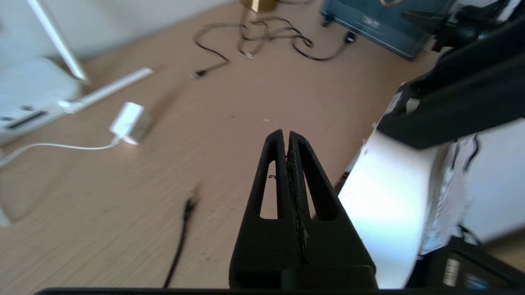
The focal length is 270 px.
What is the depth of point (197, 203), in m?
0.415
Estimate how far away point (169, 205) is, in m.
0.405
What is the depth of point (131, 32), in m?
0.592
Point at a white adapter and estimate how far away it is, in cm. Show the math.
Pixel: (132, 123)
Edge pixels: (122, 139), (142, 106)
Span in pixels = sqrt((142 - 122)^2 + (139 - 106)^2) = 39 px
Real span ≈ 6.6 cm
Depth = focal length * real span / span in pixels = 270 * 6.6 / 39 = 45.7 cm
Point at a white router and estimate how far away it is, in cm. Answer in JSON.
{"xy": [41, 91], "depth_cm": 45.2}
